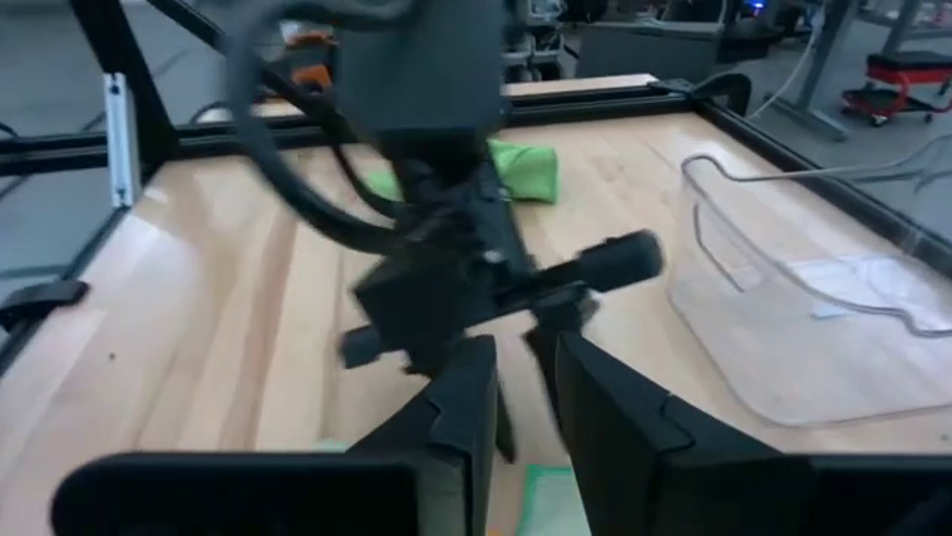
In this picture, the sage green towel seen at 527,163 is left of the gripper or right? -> Right.
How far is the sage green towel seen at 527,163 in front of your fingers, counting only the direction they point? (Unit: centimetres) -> Approximately 40.5 centimetres.
